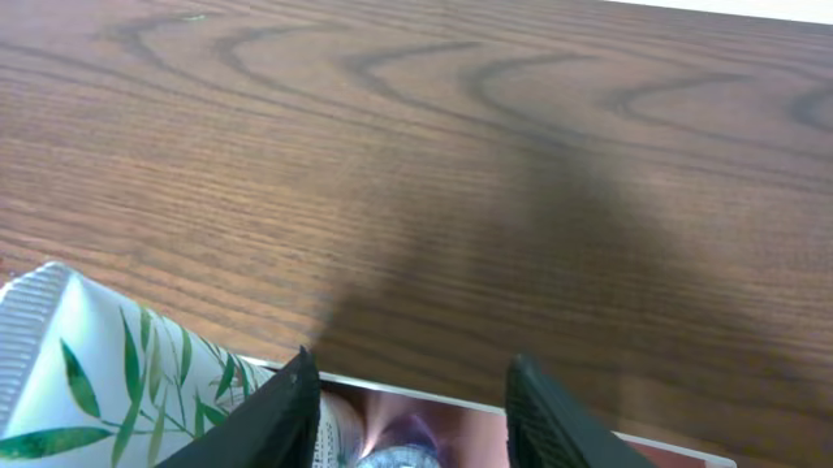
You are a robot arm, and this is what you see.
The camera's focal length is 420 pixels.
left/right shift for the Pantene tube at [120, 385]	left by 0.044 m
